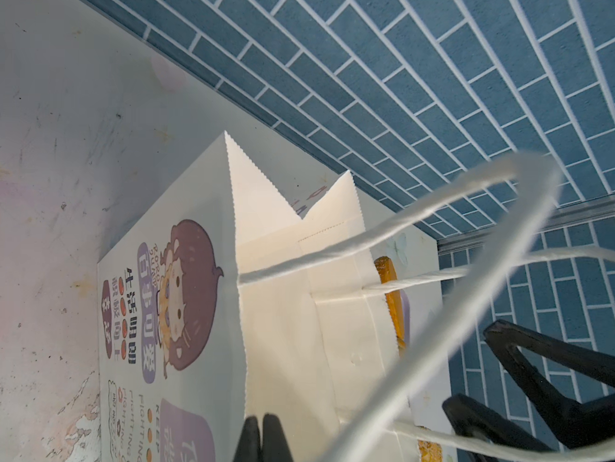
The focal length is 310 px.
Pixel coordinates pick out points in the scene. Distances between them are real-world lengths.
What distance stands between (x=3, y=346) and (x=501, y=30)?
67.3cm

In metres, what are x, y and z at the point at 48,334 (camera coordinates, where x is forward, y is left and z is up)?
(0.270, 0.258, -0.096)

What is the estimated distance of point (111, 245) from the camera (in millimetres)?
334

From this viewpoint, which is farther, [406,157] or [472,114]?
[406,157]

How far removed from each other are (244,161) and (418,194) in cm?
76.1

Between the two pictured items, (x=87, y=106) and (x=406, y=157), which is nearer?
(x=87, y=106)

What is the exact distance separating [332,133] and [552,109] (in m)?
0.352

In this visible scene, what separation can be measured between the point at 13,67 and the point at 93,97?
0.080 meters

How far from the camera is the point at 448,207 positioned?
2.853ft

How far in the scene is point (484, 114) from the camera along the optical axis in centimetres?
60.2

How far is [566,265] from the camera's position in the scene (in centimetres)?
83.7

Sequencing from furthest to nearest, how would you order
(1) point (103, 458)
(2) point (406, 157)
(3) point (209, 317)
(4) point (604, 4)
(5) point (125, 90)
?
1. (2) point (406, 157)
2. (4) point (604, 4)
3. (5) point (125, 90)
4. (1) point (103, 458)
5. (3) point (209, 317)

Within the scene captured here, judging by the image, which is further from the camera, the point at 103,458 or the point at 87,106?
the point at 87,106

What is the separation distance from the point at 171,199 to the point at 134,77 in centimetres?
36.6

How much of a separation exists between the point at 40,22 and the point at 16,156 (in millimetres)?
171

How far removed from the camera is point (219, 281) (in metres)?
0.112

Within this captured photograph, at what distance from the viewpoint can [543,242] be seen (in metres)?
0.885

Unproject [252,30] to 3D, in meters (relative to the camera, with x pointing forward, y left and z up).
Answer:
(0.462, 0.084, 0.271)

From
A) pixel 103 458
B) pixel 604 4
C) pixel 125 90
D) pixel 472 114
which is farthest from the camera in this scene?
pixel 472 114

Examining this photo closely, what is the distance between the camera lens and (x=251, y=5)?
43.3 cm

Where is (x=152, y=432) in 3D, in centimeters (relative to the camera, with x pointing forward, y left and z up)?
(15.1, 8.3, -10.0)

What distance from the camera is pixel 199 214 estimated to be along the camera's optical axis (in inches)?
5.05

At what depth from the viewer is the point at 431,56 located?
50.4 cm
